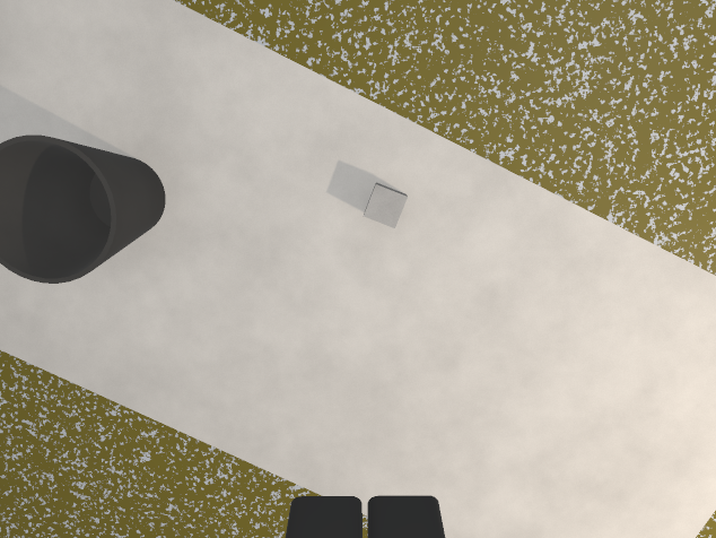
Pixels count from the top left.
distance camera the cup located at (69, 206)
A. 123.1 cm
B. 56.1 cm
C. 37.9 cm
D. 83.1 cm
C
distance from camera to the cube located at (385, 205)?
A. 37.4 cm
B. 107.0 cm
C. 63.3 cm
A
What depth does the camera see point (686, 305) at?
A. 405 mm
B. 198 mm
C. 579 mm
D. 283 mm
A
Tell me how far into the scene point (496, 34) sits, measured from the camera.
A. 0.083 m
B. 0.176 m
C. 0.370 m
C
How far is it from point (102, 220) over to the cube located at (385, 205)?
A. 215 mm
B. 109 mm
A
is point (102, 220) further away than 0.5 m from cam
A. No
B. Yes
A
